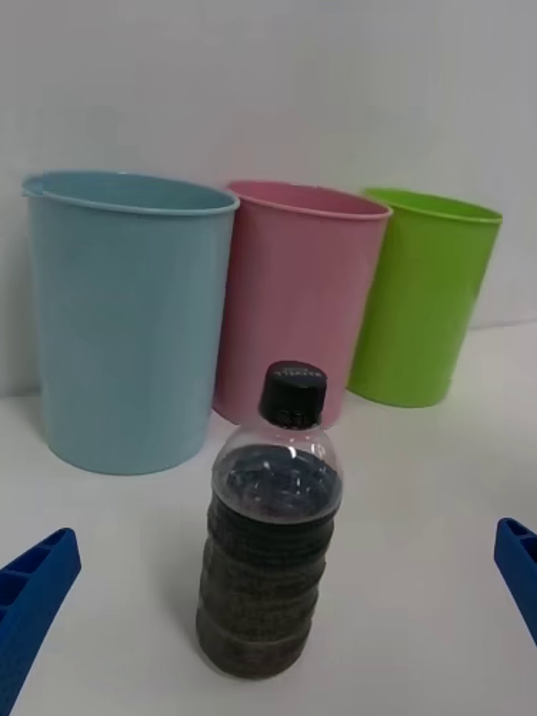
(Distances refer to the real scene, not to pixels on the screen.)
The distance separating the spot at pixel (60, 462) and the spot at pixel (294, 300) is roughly 251 mm.
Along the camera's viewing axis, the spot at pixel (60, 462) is 489 mm out.
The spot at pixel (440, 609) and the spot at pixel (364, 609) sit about 54 mm from each other.
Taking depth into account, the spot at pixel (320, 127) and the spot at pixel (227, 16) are 145 mm apart.
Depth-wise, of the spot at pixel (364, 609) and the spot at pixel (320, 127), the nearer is the spot at pixel (364, 609).
